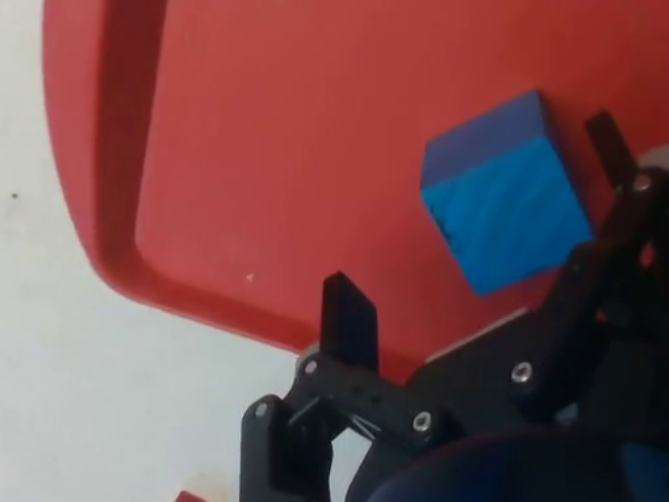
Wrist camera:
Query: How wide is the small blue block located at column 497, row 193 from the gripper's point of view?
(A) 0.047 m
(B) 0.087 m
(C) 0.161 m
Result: A
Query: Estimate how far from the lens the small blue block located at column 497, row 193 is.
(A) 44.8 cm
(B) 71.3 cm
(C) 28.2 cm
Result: C
